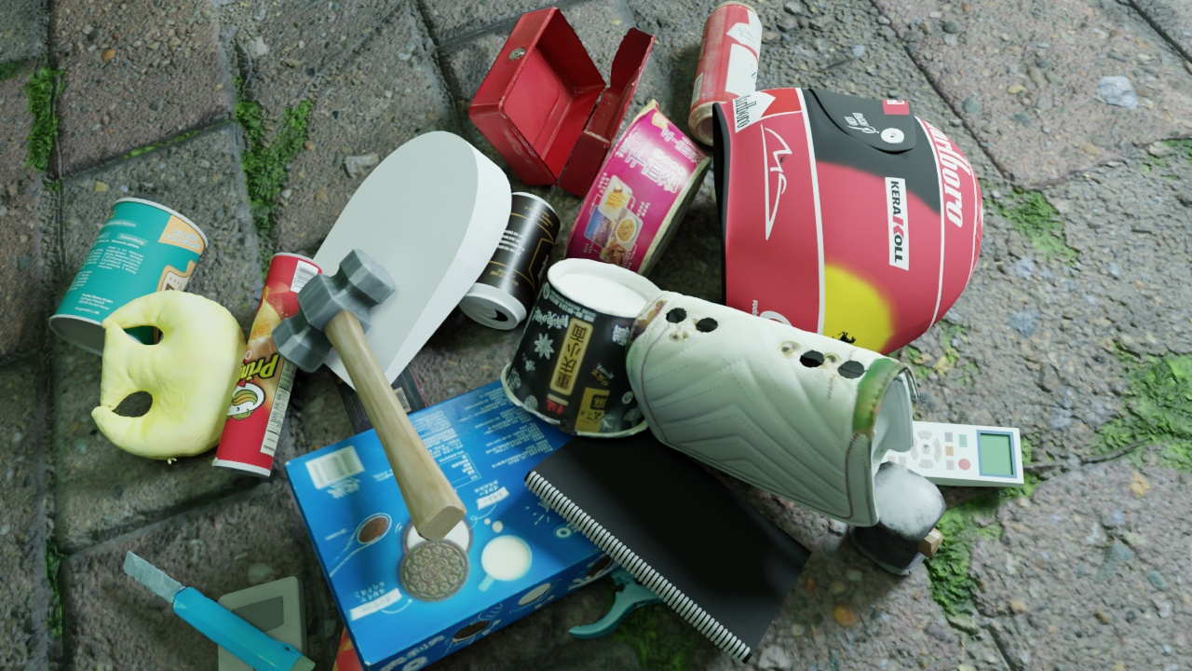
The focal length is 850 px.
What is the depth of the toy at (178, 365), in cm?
83.8
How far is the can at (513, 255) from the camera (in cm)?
86.2
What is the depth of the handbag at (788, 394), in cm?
63.9
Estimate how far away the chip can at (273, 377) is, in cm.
83.3
